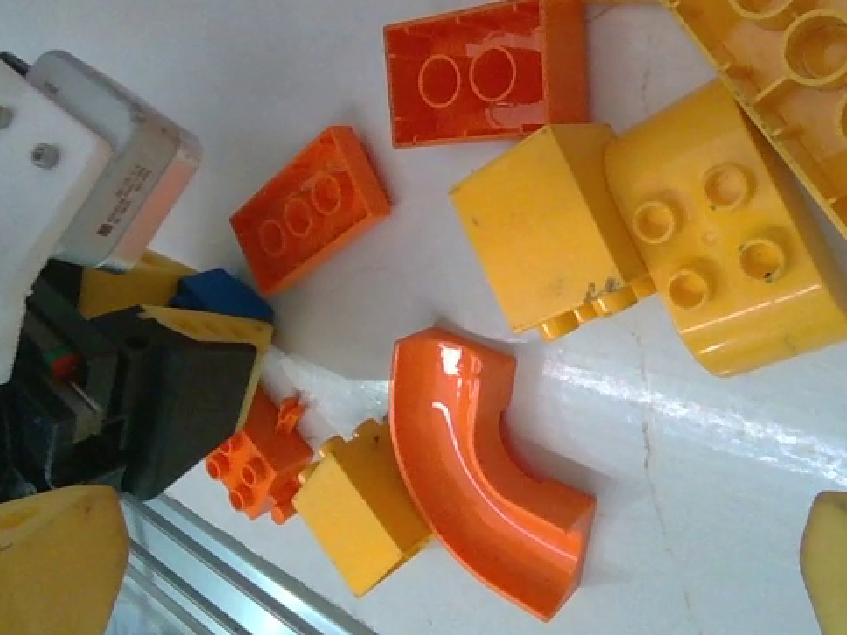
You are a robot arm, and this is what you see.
**Question:** If x-coordinates increased from the right edge toward the left edge, would the rounded yellow block located at [730, 251] have a higher x-coordinate than the orange arch?
**Answer:** No

**Question:** In the camera image, which side of the rounded yellow block located at [730, 251], right or left, is the one farther from the gripper?
**Answer:** Right

**Question:** Name the side of the orange arch where the long yellow brick located at [835, 67] is, left or right.
**Answer:** Right

**Question:** If the small yellow block located at [357, 513] were turned to face the long yellow brick located at [835, 67], would it be facing to the right or left in the photo?
**Answer:** Right

**Question:** Suppose the gripper picks items starting from the bottom of the frame and working up. Which of the long yellow brick located at [835, 67] or the rounded yellow block located at [730, 251] does it pick second?
**Answer:** The long yellow brick

